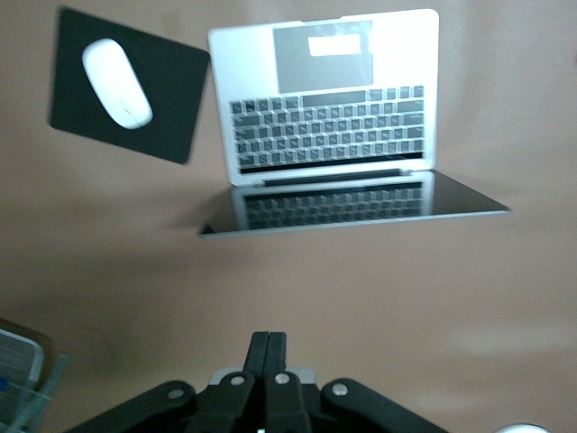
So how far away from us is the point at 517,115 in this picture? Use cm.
About 49.9 cm from the camera.
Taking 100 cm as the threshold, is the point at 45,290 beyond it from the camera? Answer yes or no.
No
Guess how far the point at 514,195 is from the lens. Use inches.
21.0 in or so.
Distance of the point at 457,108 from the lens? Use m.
Roughly 0.496 m from the viewpoint.
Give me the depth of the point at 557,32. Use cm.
It's roughly 46.8 cm from the lens.
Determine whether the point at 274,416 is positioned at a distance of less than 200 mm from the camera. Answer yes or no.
Yes
